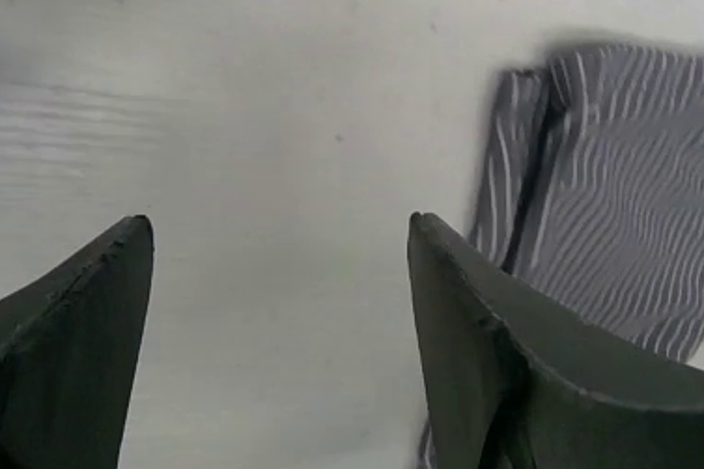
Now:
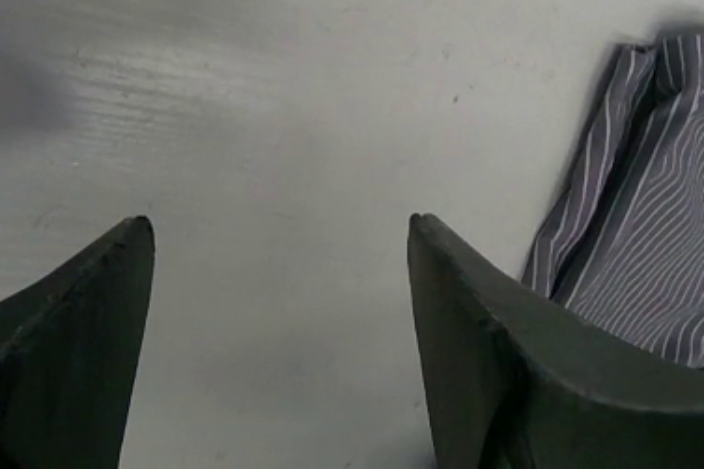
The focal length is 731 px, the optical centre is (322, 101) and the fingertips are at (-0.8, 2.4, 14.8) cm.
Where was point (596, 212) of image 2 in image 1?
[515, 232]
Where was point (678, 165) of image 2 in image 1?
[593, 179]
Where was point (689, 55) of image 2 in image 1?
[572, 73]
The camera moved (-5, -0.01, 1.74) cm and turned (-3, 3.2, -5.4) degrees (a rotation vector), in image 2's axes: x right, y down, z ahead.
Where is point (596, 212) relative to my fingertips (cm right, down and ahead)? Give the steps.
In image 1: (515, 232)
Lens distortion: small
With the camera's turn undone = (515, 232) rotated by (3, -3.2, 5.4) degrees = (459, 207)
Shift in x = 459 − 596 = -137 px
Pixels from centre = 459 − 322 = 137 px
Depth = (focal length × move right − pixels from centre × move ahead) / shift = (731 × (-5) − 137 × 1.74) / (-137) = (-3655 − 238.38) / (-137) = -3893.38 / (-137) = 28.4 cm
Right of the camera = (x − centre x) × depth / focal length = (596 − 322) × 28.4 / 731 = 10.6 cm
Down from the camera = (y − centre y) × depth / focal length = (212 − 101) × 28.4 / 731 = 4.3 cm
From the fingertips = (right, down, depth) − fingertips = (10.6, 4.3, 28.4) − (-0.8, 2.4, 14.8) = (11.4, 1.9, 13.6) cm
Between the fingers? no
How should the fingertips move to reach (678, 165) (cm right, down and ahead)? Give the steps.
In image 1: (593, 179)
Lens distortion: small
With the camera's turn undone = (593, 179) rotated by (3, -3.2, 5.4) degrees = (540, 162)
Shift in x = 540 − 678 = -138 px
Pixels from centre = 540 − 322 = 218 px
Depth = (focal length × move right − pixels from centre × move ahead) / shift = (731 × (-5) − 218 × 1.74) / (-138) = (-3655 − 379.32) / (-138) = -4034.32 / (-138) = 29.2 cm
Right of the camera = (x − centre x) × depth / focal length = (678 − 322) × 29.2 / 731 = 14.2 cm
Down from the camera = (y − centre y) × depth / focal length = (165 − 101) × 29.2 / 731 = 2.6 cm
From the fingertips = (right, down, depth) − fingertips = (14.2, 2.6, 29.2) − (-0.8, 2.4, 14.8) = (15.0, 0.2, 14.4) cm
Between the fingers? no
